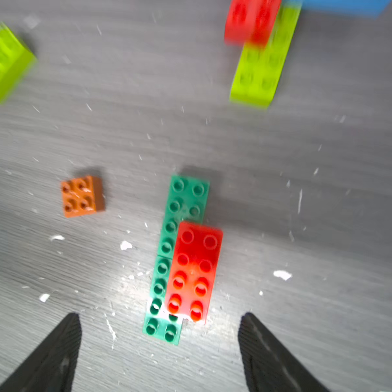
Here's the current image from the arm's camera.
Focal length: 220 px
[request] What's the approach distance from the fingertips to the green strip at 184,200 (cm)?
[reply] 9.6 cm more.
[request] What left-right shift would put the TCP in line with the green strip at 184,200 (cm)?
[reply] Roughly 1.5 cm right.
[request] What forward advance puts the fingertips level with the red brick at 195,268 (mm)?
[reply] 57 mm forward.
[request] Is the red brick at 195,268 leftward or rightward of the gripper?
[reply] That's right.
